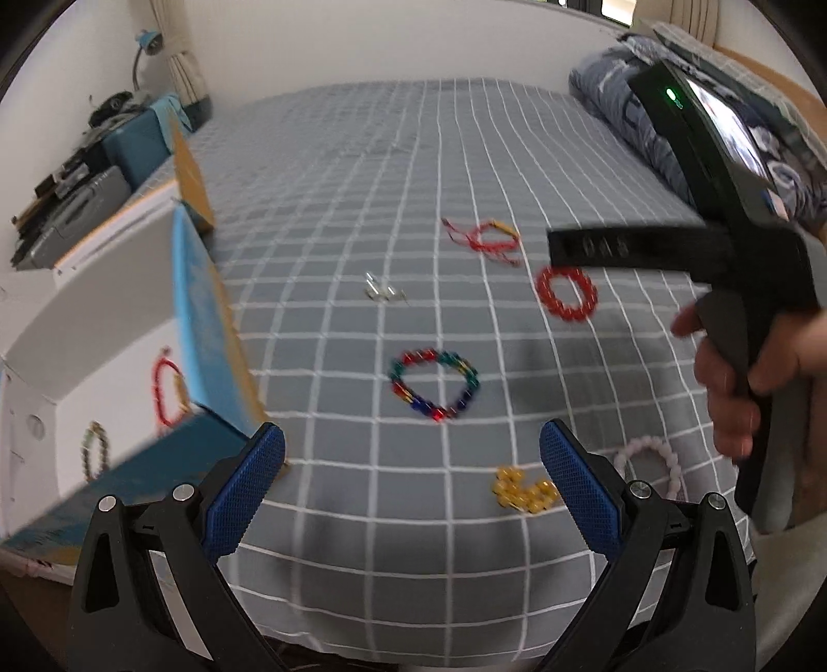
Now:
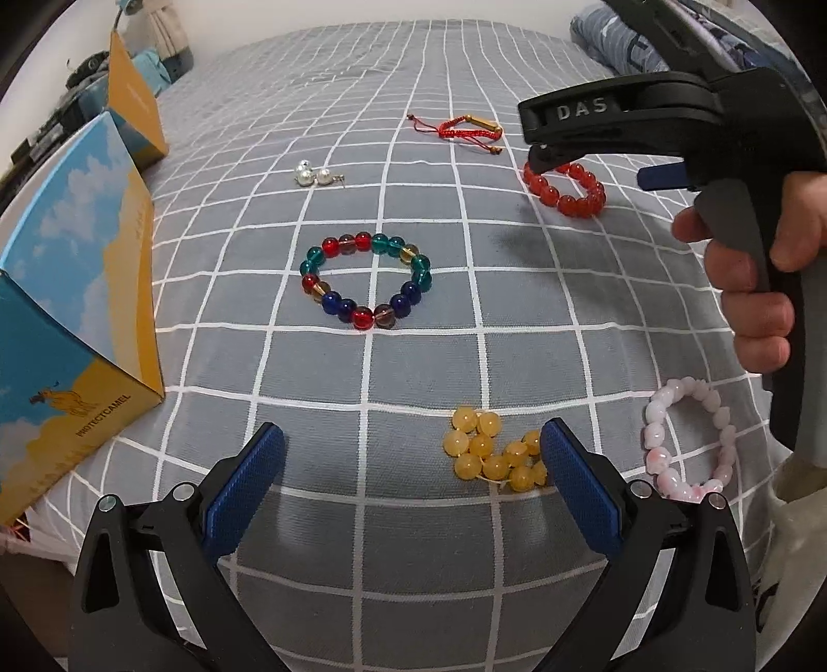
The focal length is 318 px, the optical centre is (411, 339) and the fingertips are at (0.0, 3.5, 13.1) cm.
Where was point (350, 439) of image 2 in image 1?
[440, 491]
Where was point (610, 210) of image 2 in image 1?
[600, 307]
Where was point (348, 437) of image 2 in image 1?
[438, 489]
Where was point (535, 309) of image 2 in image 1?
[544, 400]
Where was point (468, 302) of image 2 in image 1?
[503, 399]
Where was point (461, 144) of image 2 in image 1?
[489, 256]
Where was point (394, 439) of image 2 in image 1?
[465, 487]
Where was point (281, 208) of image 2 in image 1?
[360, 318]
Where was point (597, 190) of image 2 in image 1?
[591, 293]
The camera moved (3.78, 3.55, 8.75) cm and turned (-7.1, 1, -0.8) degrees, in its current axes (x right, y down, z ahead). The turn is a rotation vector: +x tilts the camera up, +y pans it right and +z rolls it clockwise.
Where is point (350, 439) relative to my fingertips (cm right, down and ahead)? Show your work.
Same point in image 1: (440, 491)
Lens distortion: small
Without the rotation = (440, 491) rotated by (7.1, -1, 0.8) degrees = (431, 445)
Parallax in x = 431 - 350 = 81 px
Pixels from centre = 431 - 411 = 20 px
Depth = (focal length * move right - pixels from centre * move ahead) / parallax = (318 * 3.78 - 20 * 8.75) / 81 = (1202.04 - 175) / 81 = 1027.04 / 81 = 12.7 cm
Right of the camera ≈ -2.5 cm
Down from the camera ≈ 4.2 cm
Offset = (right, down, depth) - fingertips = (-2.5, 4.2, 12.7) - (0.0, 3.5, 13.1) = (-2.5, 0.7, -0.4) cm
Is that point where the fingertips would close? maybe
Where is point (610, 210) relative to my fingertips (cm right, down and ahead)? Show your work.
Same point in image 1: (600, 307)
Lens distortion: too large to triangulate
Estimated depth ≈ 19.2 cm
Right of the camera ≈ 15.1 cm
Down from the camera ≈ -9.8 cm
Offset = (right, down, depth) - fingertips = (15.1, -9.8, 19.2) - (0.0, 3.5, 13.1) = (15.1, -13.3, 6.1) cm
Is that point where the fingertips would close? no
